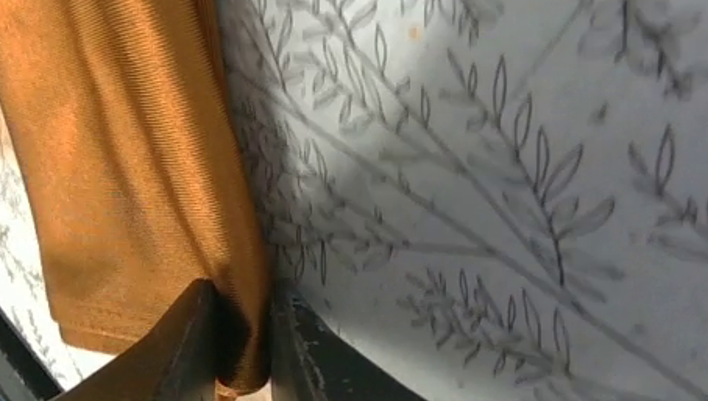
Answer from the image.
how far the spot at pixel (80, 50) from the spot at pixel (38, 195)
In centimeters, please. approx 5.5 centimeters
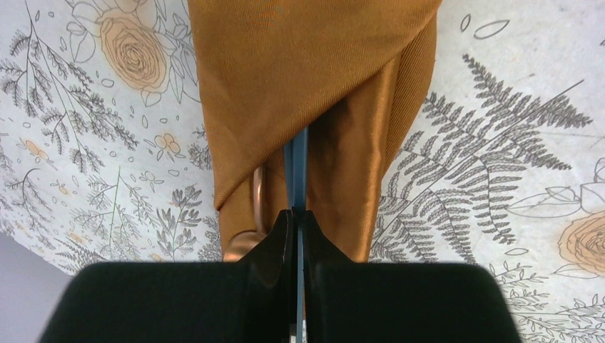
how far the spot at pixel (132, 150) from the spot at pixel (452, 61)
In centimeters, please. approx 18.9 centimeters
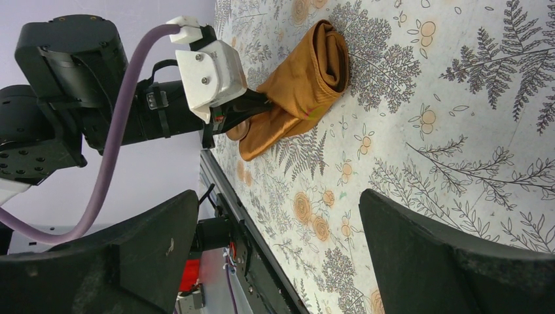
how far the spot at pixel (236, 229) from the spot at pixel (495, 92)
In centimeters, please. approx 47.3 centimeters
